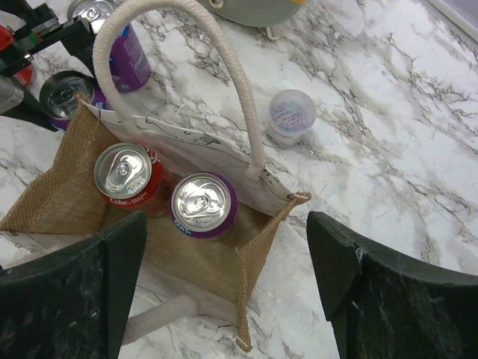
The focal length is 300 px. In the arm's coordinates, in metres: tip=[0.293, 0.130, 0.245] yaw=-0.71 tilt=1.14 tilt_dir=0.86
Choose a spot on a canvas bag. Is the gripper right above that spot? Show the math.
Canvas bag: at (218, 272)
Spot straight below the gripper: (230, 241)
Gap right in the picture ≈ -0.015 m
Gap up in the picture ≈ -0.038 m
Picture right, in the arm's axes = (cos(yaw), sin(yaw)) = (cos(-0.71), sin(-0.71)) = (0.758, -0.652)
Picture up, in the arm's axes = (-sin(yaw), cos(yaw)) = (0.652, 0.758)
Move = gap right × picture right + gap up × picture up = -0.015 × (0.758, -0.652) + (-0.038) × (0.652, 0.758) = (-0.036, -0.019) m
Goal = tip + move = (0.293, 0.130) + (-0.036, -0.019) = (0.257, 0.111) m
Length of the move = √((-0.036)² + (-0.019)²) = 0.041 m
Lined up (within 0.02 m)? 0.041 ≥ 0.02, so no
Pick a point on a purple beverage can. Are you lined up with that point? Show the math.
Purple beverage can: at (130, 69)
Spot straight below the gripper: (230, 241)
Gap right in the picture ≈ -0.126 m
Gap up in the picture ≈ 0.209 m
Picture right, in the arm's axes = (cos(yaw), sin(yaw)) = (cos(-0.71), sin(-0.71)) = (0.758, -0.652)
Picture up, in the arm's axes = (-sin(yaw), cos(yaw)) = (0.652, 0.758)
Move = gap right × picture right + gap up × picture up = -0.126 × (0.758, -0.652) + 0.209 × (0.652, 0.758) = (0.041, 0.241) m
Goal = tip + move = (0.293, 0.130) + (0.041, 0.241) = (0.334, 0.371) m
Length of the move = √(0.041² + 0.241²) = 0.244 m
Lined up (within 0.02 m)? 0.244 ≥ 0.02, so no
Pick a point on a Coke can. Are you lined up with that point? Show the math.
Coke can: at (131, 179)
Spot straight below the gripper: (230, 241)
Gap right in the picture ≈ -0.091 m
Gap up in the picture ≈ 0.050 m
Picture right, in the arm's axes = (cos(yaw), sin(yaw)) = (cos(-0.71), sin(-0.71)) = (0.758, -0.652)
Picture up, in the arm's axes = (-sin(yaw), cos(yaw)) = (0.652, 0.758)
Move = gap right × picture right + gap up × picture up = -0.091 × (0.758, -0.652) + 0.050 × (0.652, 0.758) = (-0.036, 0.097) m
Goal = tip + move = (0.293, 0.130) + (-0.036, 0.097) = (0.257, 0.227) m
Length of the move = √((-0.036)² + 0.097²) = 0.103 m
Lined up (within 0.02 m)? 0.103 ≥ 0.02, so no
